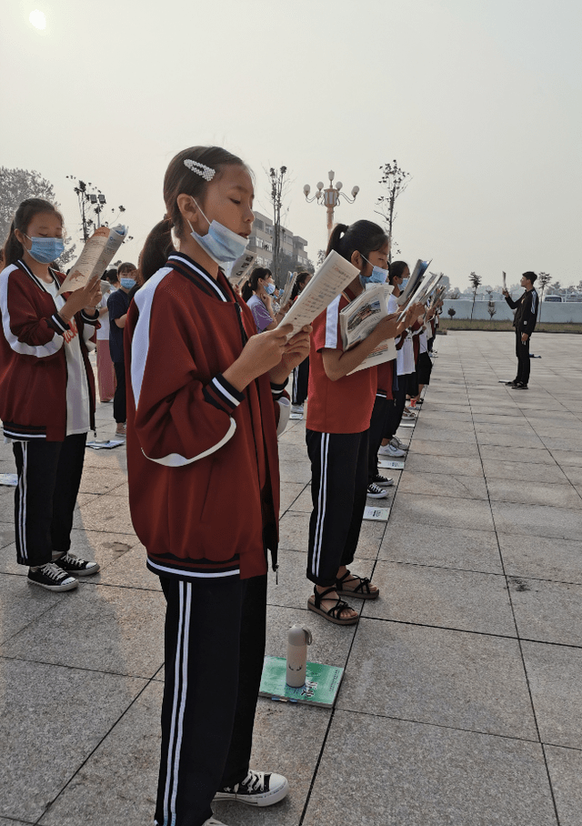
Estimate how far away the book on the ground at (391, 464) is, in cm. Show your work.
Edge pixels: (378, 463), (404, 465)
Actual span: about 25.9 cm
Apparent span = sqrt((404 - 378)^2 + (465 - 463)^2) = 26 px
Focal length: about 640 px
Distance from the camera = focal length * actual span / apparent span = 640 * 25.9 / 26 = 637.5 cm
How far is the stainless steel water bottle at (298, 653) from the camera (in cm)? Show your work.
Edge pixels: (300, 626), (296, 688)
Actual span: about 24.3 cm
Apparent span = sqrt((300 - 296)^2 + (688 - 626)^2) = 62 px
Distance from the camera = focal length * actual span / apparent span = 640 * 24.3 / 62 = 250.8 cm
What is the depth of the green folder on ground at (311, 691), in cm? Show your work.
Edge pixels: (261, 676), (338, 688)
Actual span: about 31.3 cm
Apparent span = sqrt((338 - 261)^2 + (688 - 676)^2) = 78 px
Distance from the camera = focal length * actual span / apparent span = 640 * 31.3 / 78 = 256.8 cm
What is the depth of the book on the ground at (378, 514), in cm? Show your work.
Edge pixels: (363, 512), (389, 514)
Actual span: about 19.2 cm
Apparent span = sqrt((389 - 363)^2 + (514 - 512)^2) = 26 px
Distance from the camera = focal length * actual span / apparent span = 640 * 19.2 / 26 = 472.6 cm
